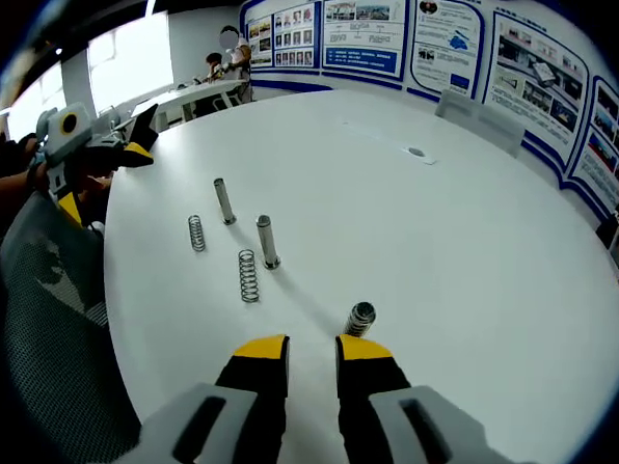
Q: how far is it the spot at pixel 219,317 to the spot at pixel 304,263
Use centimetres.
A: 9.7
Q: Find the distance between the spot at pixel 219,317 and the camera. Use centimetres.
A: 17.0
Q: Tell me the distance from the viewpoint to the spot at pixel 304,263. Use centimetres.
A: 21.4
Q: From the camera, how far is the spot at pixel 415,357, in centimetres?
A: 14.3
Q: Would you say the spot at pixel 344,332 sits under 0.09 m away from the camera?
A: No.
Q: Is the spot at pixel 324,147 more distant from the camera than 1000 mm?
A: No.
